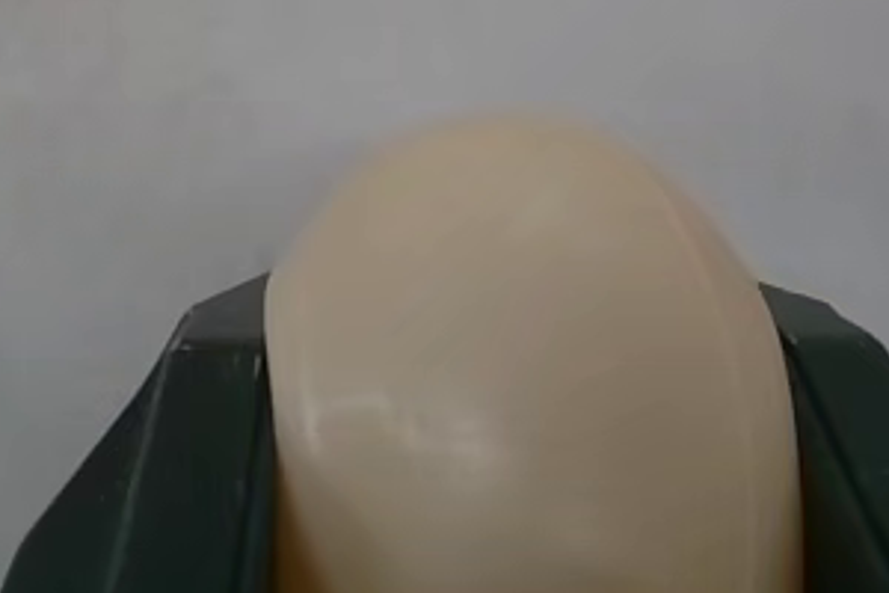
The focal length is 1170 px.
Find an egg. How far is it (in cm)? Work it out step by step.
Pixel: (540, 511)
Edge pixels: (278, 489), (796, 470)
Size in the image = √((796 − 278)² + (489 − 470)²) = 518 px
Physical size ≈ 3.1 cm
Distance from the camera = focal length × physical size / size in the image = 1170 × 3.1 / 518 = 7.0 cm
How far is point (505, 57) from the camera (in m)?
0.129
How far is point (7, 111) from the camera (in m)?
0.120
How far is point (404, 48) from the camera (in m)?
0.128
